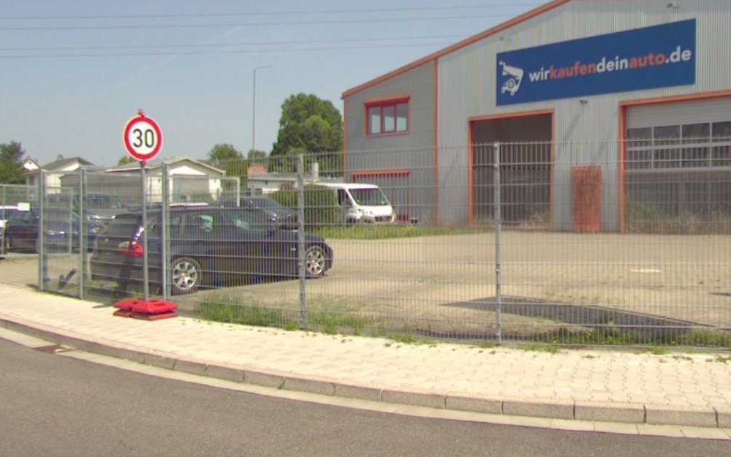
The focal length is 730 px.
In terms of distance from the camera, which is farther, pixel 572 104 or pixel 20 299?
pixel 572 104

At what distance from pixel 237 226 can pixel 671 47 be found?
1893cm

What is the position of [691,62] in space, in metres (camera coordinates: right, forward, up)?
(10.46, 22.67, 5.18)

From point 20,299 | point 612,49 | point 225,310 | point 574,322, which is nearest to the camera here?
point 574,322

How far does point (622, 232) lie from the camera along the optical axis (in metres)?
7.01

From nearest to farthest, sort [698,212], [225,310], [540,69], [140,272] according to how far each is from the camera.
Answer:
[698,212]
[225,310]
[140,272]
[540,69]

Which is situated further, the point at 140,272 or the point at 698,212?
the point at 140,272

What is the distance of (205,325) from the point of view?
9.28m

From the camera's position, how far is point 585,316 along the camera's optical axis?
8955 millimetres

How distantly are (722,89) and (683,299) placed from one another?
572 inches

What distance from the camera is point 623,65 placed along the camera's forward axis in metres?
24.4

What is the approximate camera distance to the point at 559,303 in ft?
33.5

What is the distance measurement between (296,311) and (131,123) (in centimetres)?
332

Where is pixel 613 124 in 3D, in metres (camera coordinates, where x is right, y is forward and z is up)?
(8.62, 24.75, 3.50)

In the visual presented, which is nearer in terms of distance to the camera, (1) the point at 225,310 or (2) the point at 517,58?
(1) the point at 225,310

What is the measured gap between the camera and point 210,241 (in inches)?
383

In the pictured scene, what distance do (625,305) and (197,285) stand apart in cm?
678

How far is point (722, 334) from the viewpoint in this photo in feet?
24.9

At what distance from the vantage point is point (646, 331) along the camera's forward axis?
789 centimetres

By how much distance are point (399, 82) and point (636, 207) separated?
26326 mm

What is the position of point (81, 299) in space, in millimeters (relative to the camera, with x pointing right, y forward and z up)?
(-4521, 11996, -1096)

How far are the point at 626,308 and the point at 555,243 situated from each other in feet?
8.69

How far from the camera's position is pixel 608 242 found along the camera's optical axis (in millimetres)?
7125
